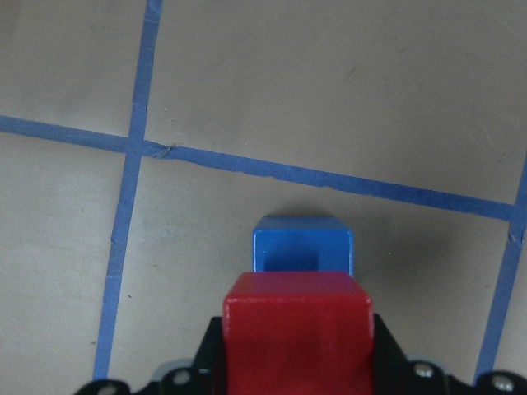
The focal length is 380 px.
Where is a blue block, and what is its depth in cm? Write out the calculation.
Location: (302, 248)
Endpoints: (252, 246), (353, 246)
Apparent span = 353 - 252 = 101 px
True span ≈ 4.9 cm
Distance = focal length · true span / apparent span = 380 · 4.9 / 101 = 18.4 cm
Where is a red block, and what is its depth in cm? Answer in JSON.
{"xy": [298, 330], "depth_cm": 12.9}
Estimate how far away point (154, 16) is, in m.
0.232
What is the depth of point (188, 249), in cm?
24.1
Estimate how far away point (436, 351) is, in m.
0.236
